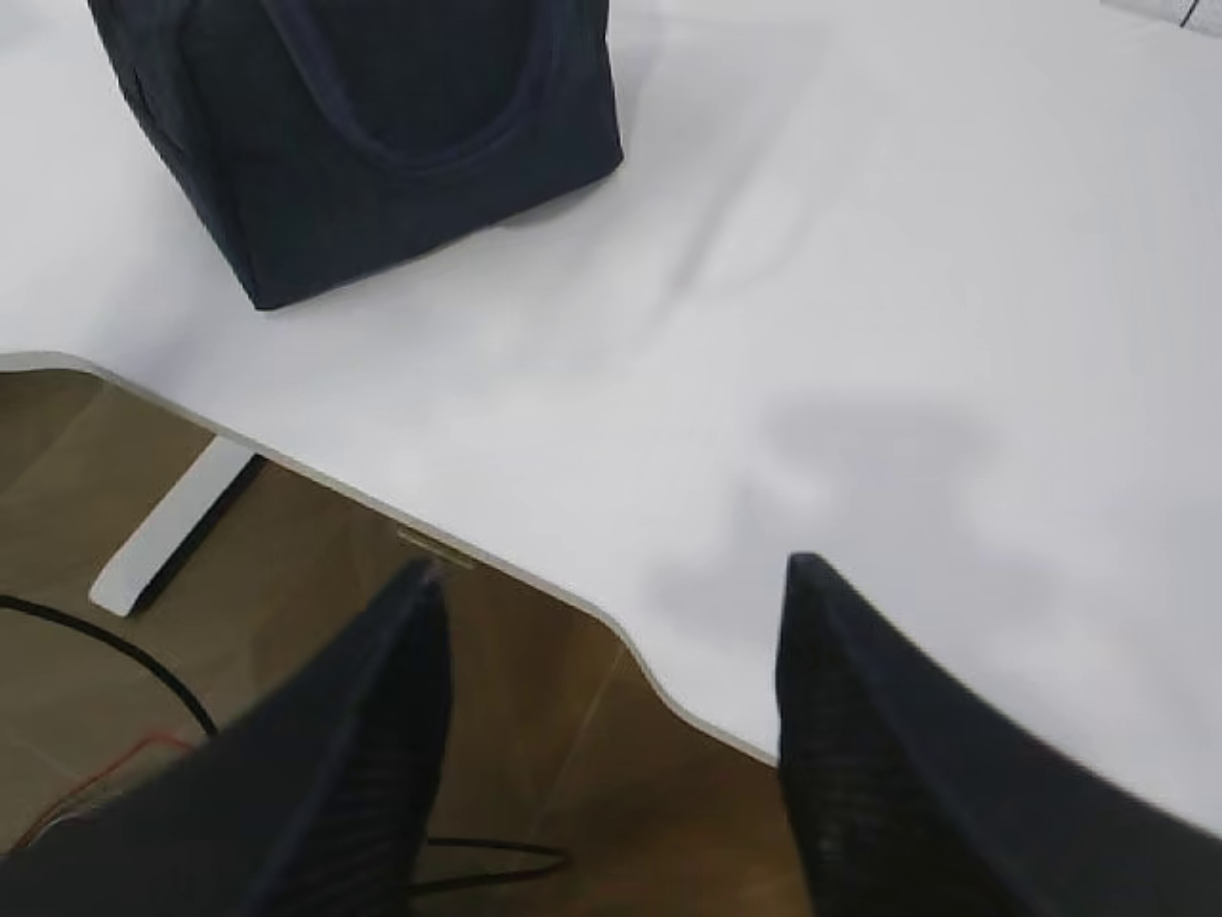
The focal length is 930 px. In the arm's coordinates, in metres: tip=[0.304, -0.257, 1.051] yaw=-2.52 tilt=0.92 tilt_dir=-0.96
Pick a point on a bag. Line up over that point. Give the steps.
Bag: pixel (337, 138)
Where the gripper would land: (586, 832)
Gap right in the image ≈ -0.114 m
Gap up in the image ≈ 0.292 m
Image right, in the arm's axes = (cos(yaw), sin(yaw)) = (cos(-2.52), sin(-2.52)) = (-0.813, -0.582)
Image up, in the arm's axes = (-sin(yaw), cos(yaw)) = (0.582, -0.813)
Move = gap right · image right + gap up · image up = -0.114 · (-0.813, -0.582) + 0.292 · (0.582, -0.813) = (0.263, -0.171) m
Goal = tip + move = (0.304, -0.257) + (0.263, -0.171) = (0.567, -0.428) m
Length of the move = √(0.263² + (-0.171)²) = 0.314 m
Already lined up (within 0.02 m)? 0.314 ≥ 0.02, so no
